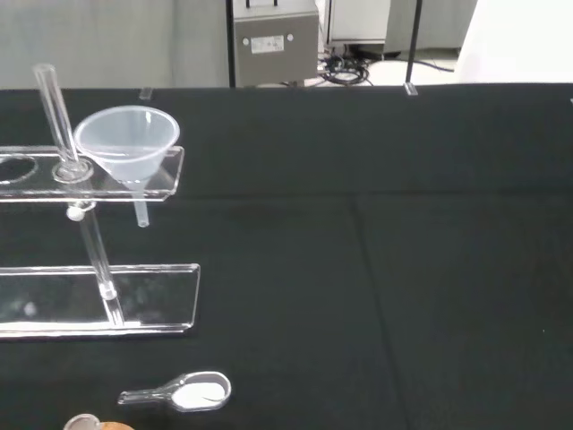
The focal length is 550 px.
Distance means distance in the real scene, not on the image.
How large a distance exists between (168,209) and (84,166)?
0.826 feet

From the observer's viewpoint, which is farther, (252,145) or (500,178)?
(252,145)

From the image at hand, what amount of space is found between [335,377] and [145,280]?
0.251m

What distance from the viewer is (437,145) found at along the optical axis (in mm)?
892

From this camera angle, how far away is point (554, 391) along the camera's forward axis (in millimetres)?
552

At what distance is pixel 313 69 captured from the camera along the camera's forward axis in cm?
201.0

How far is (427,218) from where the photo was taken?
752mm

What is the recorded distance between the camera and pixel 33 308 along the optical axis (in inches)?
24.20

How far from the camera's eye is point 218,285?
0.648 metres

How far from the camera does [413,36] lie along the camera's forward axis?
2.090 meters

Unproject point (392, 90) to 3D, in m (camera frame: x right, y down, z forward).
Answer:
(0.196, -0.239, 1.039)

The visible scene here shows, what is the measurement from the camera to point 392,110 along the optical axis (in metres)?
0.979

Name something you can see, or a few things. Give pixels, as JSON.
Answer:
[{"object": "clear funnel", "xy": [126, 144]}, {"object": "transparent funnel stand", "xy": [99, 300]}]

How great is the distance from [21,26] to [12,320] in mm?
1290

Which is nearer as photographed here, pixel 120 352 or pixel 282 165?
pixel 120 352

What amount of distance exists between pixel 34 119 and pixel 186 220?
38.2cm

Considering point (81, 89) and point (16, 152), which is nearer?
point (16, 152)

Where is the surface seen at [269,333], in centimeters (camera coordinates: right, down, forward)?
(-2.1, 12.8, 59.6)
